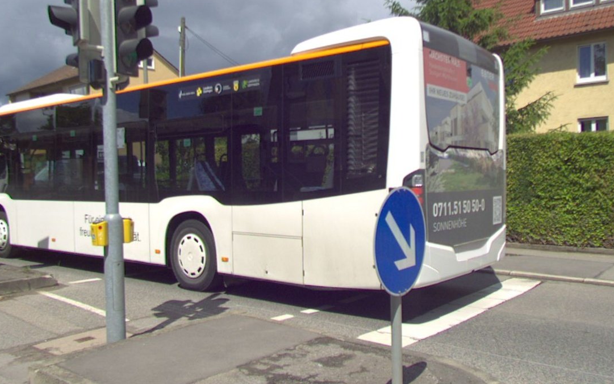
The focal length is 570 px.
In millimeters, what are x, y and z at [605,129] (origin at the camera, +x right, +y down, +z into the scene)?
(5056, -1023, 9605)

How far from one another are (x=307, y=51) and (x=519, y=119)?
8.10ft

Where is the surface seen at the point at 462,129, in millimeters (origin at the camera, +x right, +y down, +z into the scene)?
(1387, -544, 5062)

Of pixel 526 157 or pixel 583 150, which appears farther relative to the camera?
pixel 583 150

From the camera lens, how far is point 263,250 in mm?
6644

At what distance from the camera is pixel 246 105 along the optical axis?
6851 mm

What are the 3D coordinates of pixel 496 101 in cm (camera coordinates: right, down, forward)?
(189, -88, 566)

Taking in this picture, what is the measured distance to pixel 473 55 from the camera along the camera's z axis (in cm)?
531

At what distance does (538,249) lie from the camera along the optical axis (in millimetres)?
6696

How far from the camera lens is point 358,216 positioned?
578 centimetres

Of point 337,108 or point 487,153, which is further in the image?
point 337,108

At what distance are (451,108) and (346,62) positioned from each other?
130 cm

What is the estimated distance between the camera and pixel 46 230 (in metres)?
9.88

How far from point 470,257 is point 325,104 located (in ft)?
13.0

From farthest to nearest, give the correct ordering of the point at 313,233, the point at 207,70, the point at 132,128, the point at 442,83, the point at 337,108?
the point at 132,128 → the point at 337,108 → the point at 207,70 → the point at 313,233 → the point at 442,83

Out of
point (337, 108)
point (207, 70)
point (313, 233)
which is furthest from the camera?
point (337, 108)

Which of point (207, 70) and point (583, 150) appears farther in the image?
point (583, 150)

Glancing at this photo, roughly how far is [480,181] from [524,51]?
2.01m

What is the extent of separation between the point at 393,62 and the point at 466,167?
4.15ft

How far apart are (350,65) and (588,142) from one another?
231 inches

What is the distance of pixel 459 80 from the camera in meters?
5.11

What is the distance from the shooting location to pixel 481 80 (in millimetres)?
5439

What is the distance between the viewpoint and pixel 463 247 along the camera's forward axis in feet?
16.8
